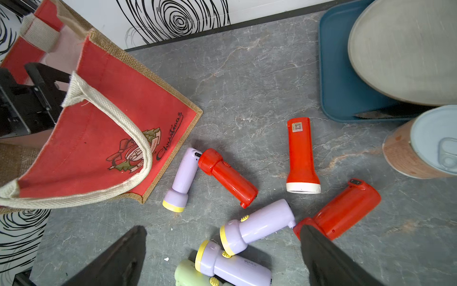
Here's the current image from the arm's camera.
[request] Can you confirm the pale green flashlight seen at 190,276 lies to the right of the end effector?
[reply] no
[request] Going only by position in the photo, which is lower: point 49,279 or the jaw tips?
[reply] point 49,279
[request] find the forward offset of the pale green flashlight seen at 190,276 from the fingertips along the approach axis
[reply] 0.087 metres
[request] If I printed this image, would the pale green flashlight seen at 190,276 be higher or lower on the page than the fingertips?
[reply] lower
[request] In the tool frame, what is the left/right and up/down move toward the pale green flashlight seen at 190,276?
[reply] left by 0.059 metres, down by 0.227 metres
